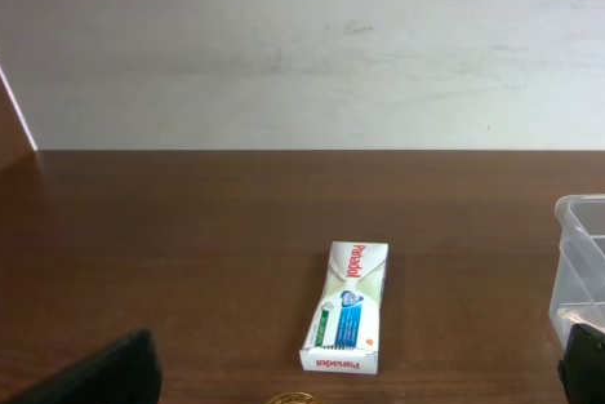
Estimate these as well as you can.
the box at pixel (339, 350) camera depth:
273 mm
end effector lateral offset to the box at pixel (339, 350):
16 mm left
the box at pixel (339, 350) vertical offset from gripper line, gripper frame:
136 mm down
